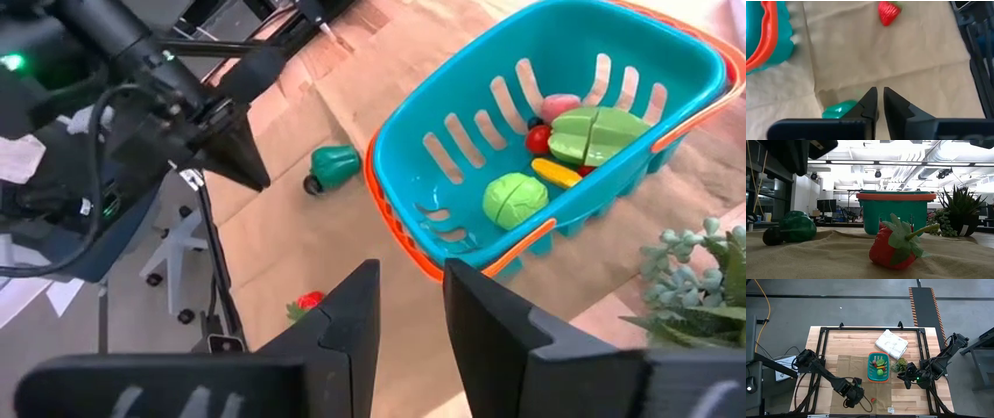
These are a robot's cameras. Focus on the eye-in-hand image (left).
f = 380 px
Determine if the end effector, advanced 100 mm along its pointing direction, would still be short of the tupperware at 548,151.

Yep

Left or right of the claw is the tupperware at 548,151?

right

